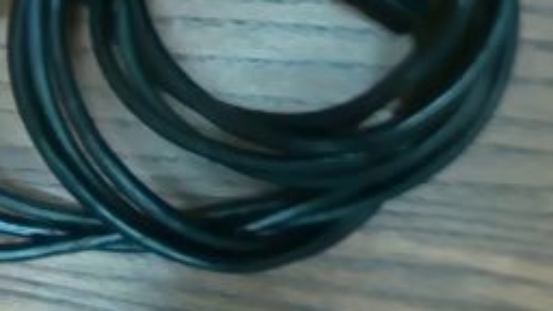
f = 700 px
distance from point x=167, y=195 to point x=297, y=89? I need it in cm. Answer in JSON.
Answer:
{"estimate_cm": 4.3}
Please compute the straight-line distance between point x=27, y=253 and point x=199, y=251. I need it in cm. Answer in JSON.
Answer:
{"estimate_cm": 4.4}
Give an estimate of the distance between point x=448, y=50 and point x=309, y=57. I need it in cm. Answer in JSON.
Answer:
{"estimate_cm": 4.0}
